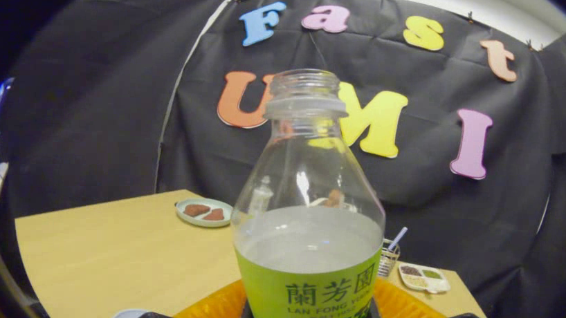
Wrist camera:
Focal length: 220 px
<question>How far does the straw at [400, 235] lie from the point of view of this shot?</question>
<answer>around 52.2 cm</answer>
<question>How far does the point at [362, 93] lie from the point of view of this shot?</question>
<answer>around 77.2 cm</answer>
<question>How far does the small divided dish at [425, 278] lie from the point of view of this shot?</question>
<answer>around 43.5 cm</answer>
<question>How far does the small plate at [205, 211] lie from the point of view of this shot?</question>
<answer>around 71.5 cm</answer>
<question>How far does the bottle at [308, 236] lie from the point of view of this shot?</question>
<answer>around 7.4 cm</answer>
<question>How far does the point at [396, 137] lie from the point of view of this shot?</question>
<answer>around 71.3 cm</answer>
